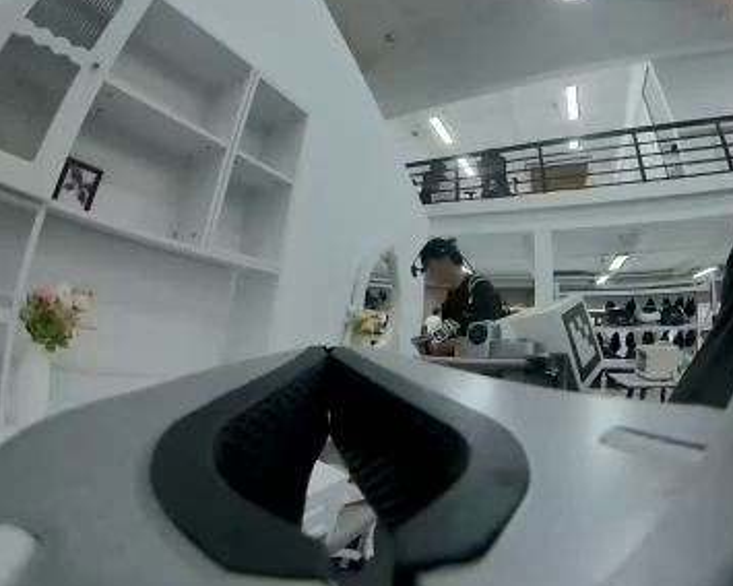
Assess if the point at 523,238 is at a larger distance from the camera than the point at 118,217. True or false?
True
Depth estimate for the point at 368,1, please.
3.32 metres
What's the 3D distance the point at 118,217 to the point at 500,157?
5.22 metres
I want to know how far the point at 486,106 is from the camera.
4.81 metres
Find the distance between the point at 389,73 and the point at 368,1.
1.54 metres
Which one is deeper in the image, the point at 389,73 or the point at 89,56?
The point at 389,73
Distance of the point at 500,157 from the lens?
4.59 metres
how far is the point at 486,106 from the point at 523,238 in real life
2.56 metres
